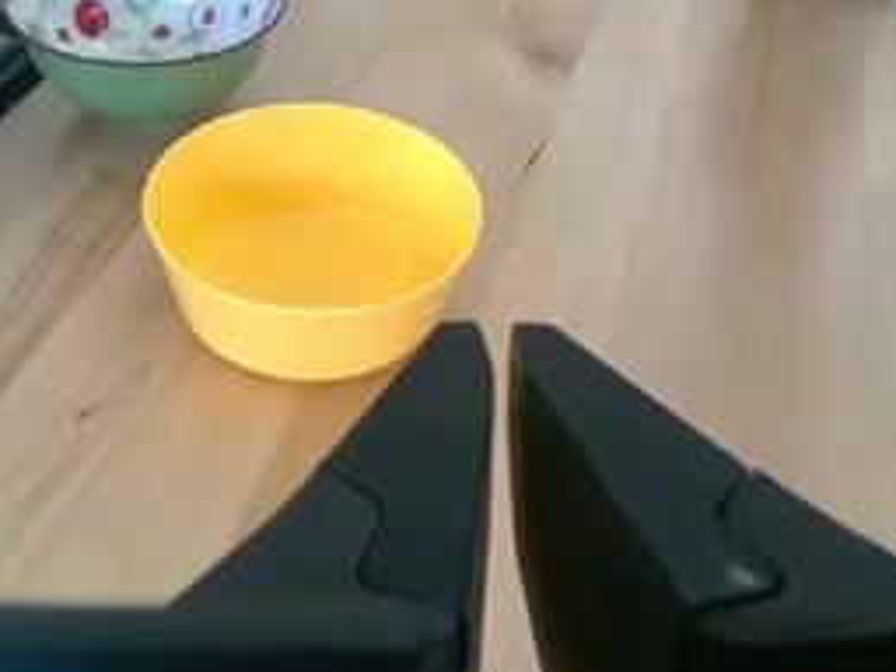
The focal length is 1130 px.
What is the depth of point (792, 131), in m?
0.456
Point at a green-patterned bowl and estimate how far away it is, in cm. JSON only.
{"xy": [145, 12], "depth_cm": 44.3}
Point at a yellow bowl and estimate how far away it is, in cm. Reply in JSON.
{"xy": [306, 204], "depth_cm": 39.8}
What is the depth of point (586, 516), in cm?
7.4
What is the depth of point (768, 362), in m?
0.369
